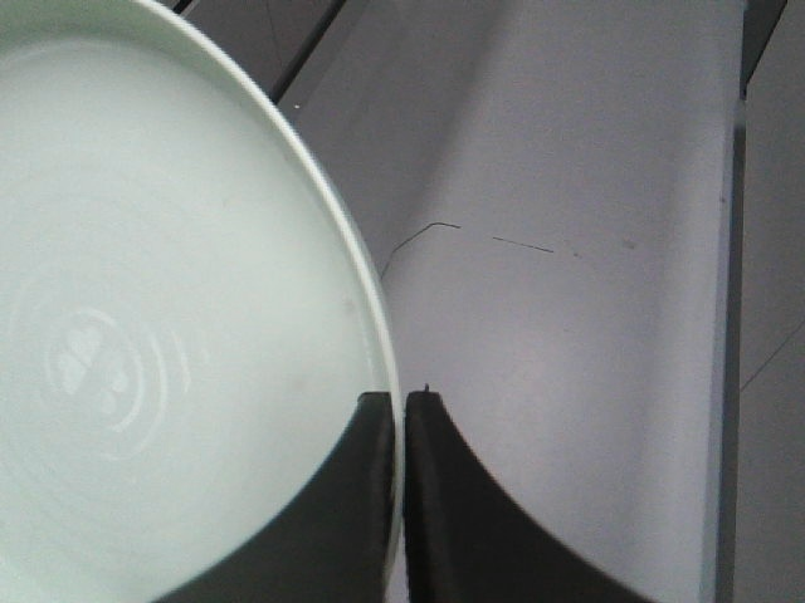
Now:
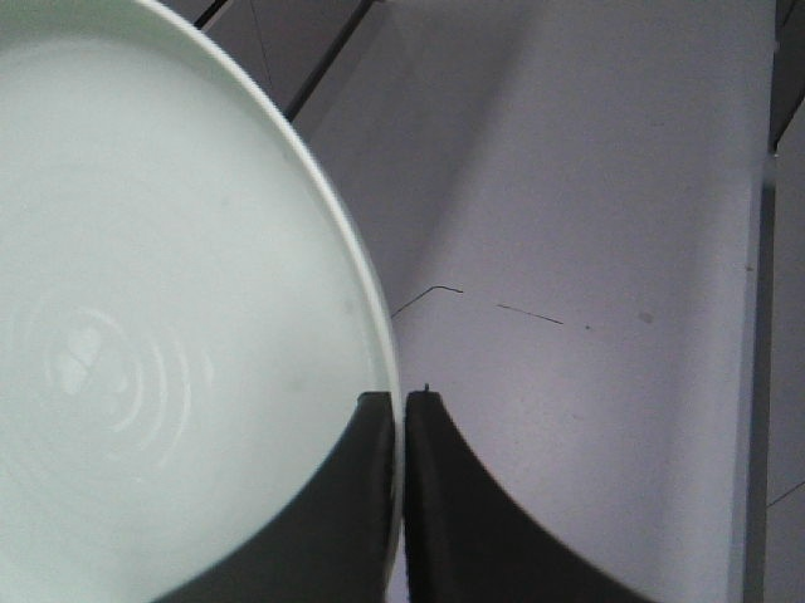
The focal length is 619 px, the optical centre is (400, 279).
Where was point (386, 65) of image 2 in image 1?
[382, 27]
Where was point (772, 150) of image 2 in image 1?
[743, 95]
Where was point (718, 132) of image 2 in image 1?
[693, 81]
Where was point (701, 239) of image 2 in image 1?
[678, 175]
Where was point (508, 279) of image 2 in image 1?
[502, 214]
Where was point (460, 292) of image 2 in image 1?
[459, 226]
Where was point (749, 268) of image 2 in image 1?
[721, 198]
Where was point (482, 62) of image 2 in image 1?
[472, 22]
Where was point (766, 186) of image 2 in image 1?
[737, 128]
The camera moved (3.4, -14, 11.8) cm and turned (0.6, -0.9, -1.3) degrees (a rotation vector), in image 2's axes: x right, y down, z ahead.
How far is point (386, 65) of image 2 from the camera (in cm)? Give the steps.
Match in image 1: (382, 27)
Lens distortion: small
Corrected for the turn = (382, 27) rotated by (-0.6, 0.9, 1.3) degrees = (397, 34)
Parallax in y = 34 - 65 = -31 px
Pixels from centre = 34 - 279 = -245 px
Depth = (focal length * move down - pixels from centre * move ahead) / parallax = (619 * (-14) - (-245) * 11.8) / (-31) = (-8666 - (-2891)) / (-31) = -5775 / (-31) = 186.3 cm
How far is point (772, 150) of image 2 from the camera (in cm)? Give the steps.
Match in image 1: (743, 95)
Lens distortion: small
Corrected for the turn = (743, 95) rotated by (-0.6, 0.9, 1.3) degrees = (759, 108)
Parallax in y = 108 - 150 = -42 px
Pixels from centre = 108 - 279 = -171 px
Depth = (focal length * move down - pixels from centre * move ahead) / parallax = (619 * (-14) - (-171) * 11.8) / (-42) = (-8666 - (-2017.8)) / (-42) = -6648.2 / (-42) = 158.3 cm
